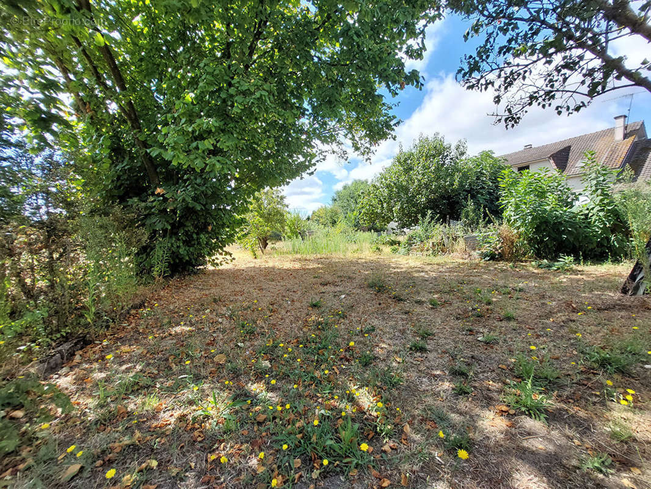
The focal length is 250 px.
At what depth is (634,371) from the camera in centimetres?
194

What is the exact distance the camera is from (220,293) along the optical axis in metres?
4.24

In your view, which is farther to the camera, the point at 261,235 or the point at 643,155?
the point at 643,155

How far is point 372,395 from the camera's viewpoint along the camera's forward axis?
1897 mm

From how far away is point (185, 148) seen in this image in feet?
11.7

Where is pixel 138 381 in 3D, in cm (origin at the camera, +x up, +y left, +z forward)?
(-112, 153, 202)

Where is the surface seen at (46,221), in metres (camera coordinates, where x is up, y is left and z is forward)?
(0.23, 2.82, 2.49)

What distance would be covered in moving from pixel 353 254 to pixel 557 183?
6.04 m

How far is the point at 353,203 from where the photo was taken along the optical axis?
122 ft

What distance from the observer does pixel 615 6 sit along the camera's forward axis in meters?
2.68

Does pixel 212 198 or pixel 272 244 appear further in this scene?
pixel 272 244

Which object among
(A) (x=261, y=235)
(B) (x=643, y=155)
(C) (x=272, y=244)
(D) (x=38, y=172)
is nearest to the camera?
(D) (x=38, y=172)

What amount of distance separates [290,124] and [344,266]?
3.79m

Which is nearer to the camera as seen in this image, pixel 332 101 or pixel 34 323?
pixel 34 323

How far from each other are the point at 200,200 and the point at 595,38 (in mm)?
6084

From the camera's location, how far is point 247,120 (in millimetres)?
4141

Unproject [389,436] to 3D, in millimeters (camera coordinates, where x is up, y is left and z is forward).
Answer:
(-1220, -411, 1575)

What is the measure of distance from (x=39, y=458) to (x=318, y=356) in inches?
72.1

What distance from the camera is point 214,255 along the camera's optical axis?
559 centimetres

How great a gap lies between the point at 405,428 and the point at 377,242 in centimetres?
955

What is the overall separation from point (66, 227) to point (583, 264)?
29.3ft

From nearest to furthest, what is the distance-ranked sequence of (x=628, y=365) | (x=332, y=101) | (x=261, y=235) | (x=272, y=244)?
(x=628, y=365) → (x=332, y=101) → (x=261, y=235) → (x=272, y=244)

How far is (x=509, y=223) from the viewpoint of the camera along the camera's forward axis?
6703 mm
